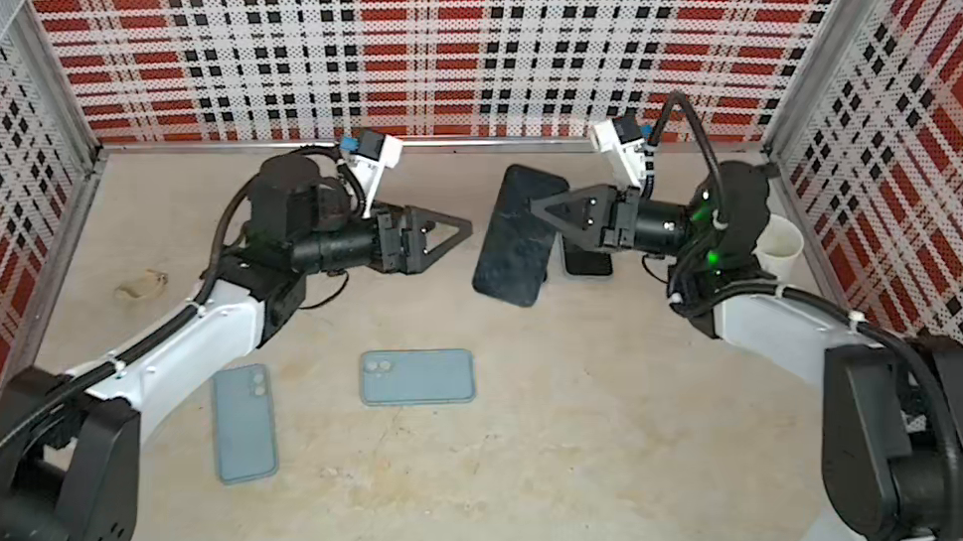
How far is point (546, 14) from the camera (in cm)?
109.5
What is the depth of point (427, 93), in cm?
122.7
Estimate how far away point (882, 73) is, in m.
1.01
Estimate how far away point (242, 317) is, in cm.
61.0
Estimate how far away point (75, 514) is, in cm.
45.0
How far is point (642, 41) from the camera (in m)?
1.13
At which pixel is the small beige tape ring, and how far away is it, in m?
(151, 288), 1.041 m
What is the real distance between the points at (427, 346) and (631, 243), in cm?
35.8
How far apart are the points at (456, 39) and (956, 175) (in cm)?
67.4
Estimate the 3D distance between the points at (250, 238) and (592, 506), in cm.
51.7
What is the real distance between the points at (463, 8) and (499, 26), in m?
0.07
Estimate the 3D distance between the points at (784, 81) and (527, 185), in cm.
65.1
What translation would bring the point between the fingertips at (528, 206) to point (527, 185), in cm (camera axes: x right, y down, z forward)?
-0.1, -2.4, 0.3
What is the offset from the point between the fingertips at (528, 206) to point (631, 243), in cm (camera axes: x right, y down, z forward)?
9.2, 3.7, -5.9
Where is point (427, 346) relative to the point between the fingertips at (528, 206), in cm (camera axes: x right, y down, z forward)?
-10.1, 18.7, 20.3
